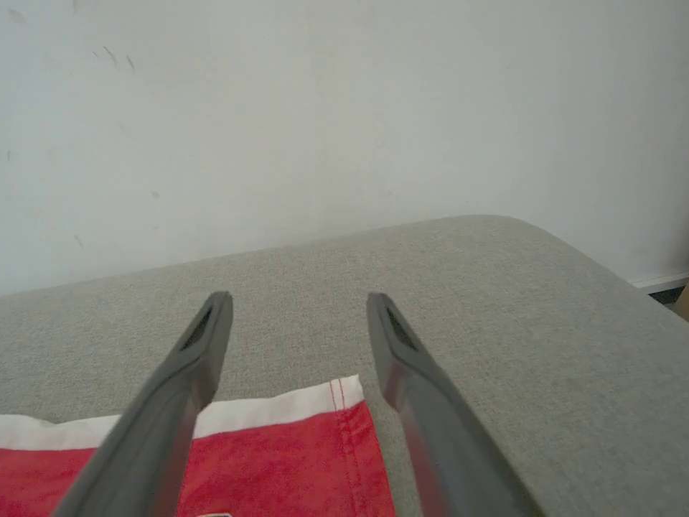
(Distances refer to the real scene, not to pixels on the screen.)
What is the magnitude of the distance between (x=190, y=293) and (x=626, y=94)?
625mm

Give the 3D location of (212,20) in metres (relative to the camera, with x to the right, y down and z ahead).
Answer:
(-0.137, -0.249, 0.350)

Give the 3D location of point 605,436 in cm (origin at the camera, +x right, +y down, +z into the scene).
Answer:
(13.0, 8.9, 18.9)

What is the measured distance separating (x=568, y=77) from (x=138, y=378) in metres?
0.59

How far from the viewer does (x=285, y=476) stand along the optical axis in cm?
16.3

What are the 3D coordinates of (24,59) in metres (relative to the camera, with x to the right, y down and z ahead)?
(-0.334, -0.210, 0.321)

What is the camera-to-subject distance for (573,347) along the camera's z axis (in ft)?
0.79

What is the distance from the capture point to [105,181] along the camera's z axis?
1.333ft

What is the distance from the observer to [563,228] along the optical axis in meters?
0.62

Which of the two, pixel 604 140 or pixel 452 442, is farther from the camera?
pixel 604 140

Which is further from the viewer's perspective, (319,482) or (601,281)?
(601,281)

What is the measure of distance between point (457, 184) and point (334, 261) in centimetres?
27.5

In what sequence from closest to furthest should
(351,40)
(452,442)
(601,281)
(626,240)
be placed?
(452,442), (601,281), (351,40), (626,240)

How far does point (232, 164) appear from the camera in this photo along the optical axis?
0.43 meters

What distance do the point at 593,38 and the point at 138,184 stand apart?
0.60m

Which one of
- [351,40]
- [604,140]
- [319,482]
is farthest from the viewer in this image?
[604,140]

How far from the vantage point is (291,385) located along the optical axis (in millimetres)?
213

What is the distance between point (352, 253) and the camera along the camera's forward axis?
13.98 inches

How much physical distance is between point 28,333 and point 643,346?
45.8cm

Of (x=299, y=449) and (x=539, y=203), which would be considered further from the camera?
(x=539, y=203)

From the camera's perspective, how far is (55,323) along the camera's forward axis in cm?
27.6

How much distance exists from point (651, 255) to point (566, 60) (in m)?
0.45

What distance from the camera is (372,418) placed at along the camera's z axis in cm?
19.4
